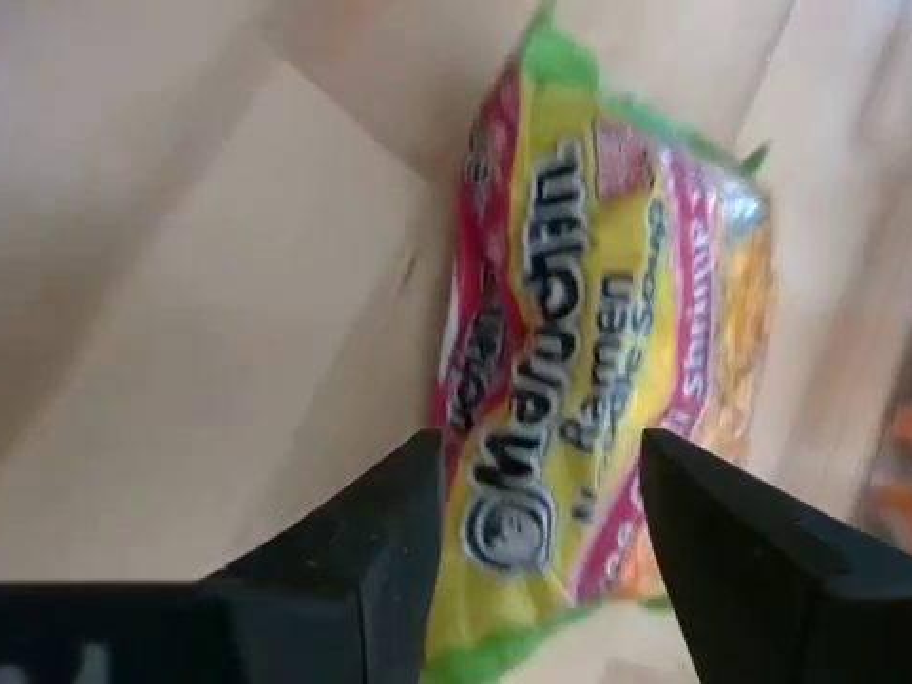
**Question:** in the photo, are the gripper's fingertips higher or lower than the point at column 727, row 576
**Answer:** higher

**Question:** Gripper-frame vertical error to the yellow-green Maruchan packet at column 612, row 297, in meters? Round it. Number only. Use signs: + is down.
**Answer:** -0.02

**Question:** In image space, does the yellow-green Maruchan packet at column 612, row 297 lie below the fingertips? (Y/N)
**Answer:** N

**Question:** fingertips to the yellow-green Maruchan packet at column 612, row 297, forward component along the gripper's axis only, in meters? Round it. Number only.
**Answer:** 0.03

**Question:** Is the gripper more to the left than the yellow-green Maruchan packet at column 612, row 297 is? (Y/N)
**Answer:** Y

